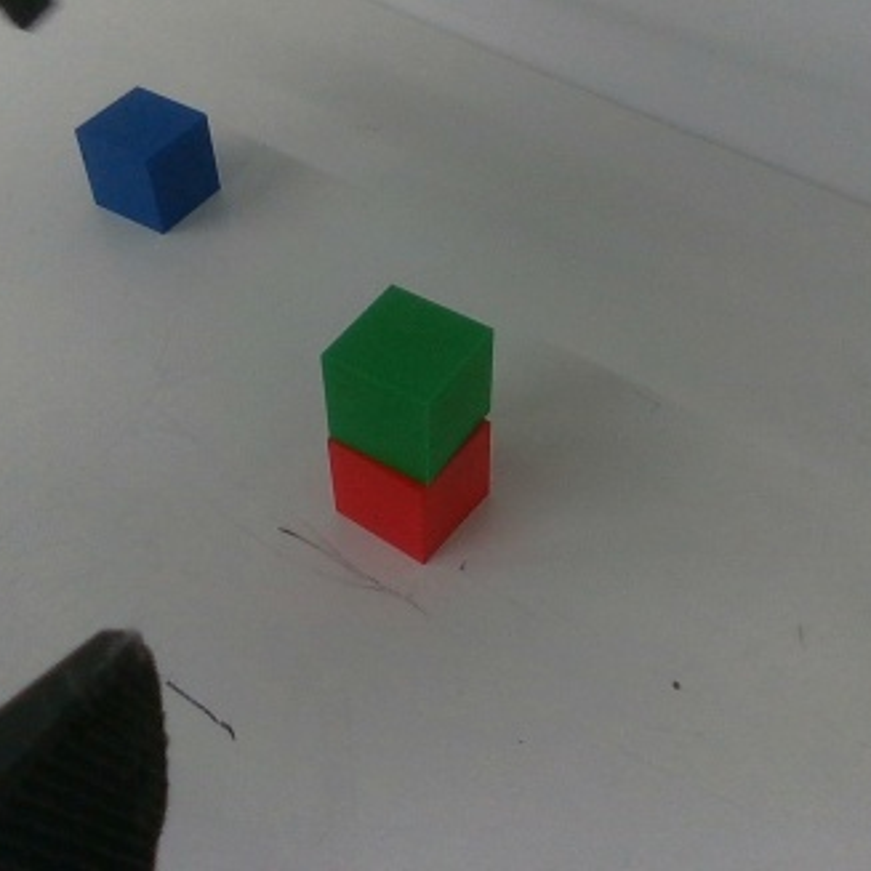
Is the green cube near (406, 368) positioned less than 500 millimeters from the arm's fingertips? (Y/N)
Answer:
Y
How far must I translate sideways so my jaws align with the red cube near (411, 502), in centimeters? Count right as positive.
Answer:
-3.0
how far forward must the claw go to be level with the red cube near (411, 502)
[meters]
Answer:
0.358
